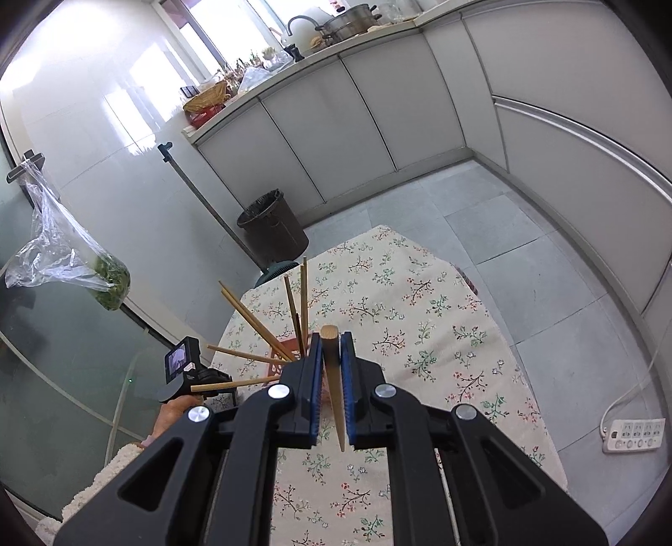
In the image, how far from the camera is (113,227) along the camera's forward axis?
1.829ft

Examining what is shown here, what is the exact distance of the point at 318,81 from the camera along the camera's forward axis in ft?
2.911

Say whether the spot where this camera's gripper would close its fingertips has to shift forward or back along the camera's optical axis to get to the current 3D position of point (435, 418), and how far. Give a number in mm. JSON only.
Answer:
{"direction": "back", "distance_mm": 58}

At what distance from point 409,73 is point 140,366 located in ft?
4.642

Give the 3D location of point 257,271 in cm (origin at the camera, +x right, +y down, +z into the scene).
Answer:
(-37.0, -3.4, 125.8)

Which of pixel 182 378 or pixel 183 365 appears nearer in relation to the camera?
pixel 182 378

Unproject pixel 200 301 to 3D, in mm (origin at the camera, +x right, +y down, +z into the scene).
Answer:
(-469, 85, 837)

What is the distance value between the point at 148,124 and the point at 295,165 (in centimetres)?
75.0

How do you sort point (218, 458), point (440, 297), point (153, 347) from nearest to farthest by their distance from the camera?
point (218, 458), point (440, 297), point (153, 347)

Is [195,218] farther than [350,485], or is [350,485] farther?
[195,218]

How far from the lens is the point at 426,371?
337mm

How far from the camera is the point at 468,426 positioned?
2.37 inches

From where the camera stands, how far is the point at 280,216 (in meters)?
1.121

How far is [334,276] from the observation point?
573 millimetres

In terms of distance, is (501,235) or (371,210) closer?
(501,235)

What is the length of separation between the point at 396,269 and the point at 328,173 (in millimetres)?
884

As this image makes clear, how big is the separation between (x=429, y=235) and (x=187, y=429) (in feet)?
3.197

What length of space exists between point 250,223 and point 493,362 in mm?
1041

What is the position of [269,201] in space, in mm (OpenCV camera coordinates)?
(-315, -388, 1246)

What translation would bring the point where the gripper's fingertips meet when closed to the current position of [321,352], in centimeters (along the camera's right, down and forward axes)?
(-0.6, -0.4, -1.9)

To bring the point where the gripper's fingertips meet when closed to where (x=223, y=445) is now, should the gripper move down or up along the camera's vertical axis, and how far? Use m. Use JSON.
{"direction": "down", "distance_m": 0.017}

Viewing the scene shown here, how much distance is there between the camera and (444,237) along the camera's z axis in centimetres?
87.5

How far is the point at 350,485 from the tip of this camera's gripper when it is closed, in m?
0.283

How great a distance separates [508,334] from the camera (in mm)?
534

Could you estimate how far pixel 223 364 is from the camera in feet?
1.846

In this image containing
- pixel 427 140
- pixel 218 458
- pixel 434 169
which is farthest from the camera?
pixel 434 169

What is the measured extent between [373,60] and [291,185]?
2.447ft
